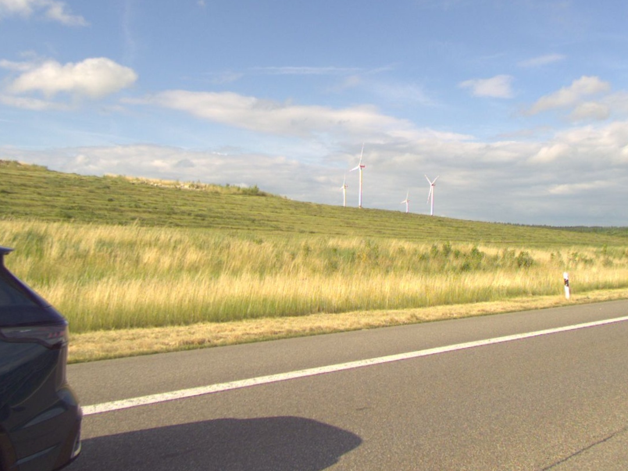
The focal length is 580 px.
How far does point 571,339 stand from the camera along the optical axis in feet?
34.3

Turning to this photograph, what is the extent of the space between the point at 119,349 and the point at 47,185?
50.2 m

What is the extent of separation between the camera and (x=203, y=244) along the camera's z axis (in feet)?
108

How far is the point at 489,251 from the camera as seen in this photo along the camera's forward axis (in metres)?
50.1

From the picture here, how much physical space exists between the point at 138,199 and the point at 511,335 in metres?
48.2

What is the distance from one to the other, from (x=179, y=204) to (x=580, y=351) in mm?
49586

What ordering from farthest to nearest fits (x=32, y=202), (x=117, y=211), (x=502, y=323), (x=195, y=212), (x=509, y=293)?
(x=195, y=212)
(x=117, y=211)
(x=32, y=202)
(x=509, y=293)
(x=502, y=323)

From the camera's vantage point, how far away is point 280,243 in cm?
3732

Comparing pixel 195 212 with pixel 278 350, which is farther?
pixel 195 212

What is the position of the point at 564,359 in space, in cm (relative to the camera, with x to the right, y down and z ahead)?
(363, 173, 844)

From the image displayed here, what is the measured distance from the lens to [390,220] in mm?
76148

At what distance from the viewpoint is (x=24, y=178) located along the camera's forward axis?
5729 centimetres

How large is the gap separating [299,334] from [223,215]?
42.4 m

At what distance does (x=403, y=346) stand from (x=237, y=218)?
145 feet

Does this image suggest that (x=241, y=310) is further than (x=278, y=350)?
Yes

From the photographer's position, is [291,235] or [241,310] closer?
[241,310]

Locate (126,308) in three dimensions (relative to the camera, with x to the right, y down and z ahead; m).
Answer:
(-4.14, 1.56, 12.58)

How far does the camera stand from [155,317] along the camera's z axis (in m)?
12.8

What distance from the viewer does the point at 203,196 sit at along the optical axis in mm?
69163

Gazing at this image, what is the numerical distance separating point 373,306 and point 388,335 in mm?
6364

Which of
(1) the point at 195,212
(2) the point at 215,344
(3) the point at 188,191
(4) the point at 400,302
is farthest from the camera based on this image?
(3) the point at 188,191

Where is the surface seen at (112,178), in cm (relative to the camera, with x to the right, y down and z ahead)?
(-2703, -736, 7694)

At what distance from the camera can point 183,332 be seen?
446 inches
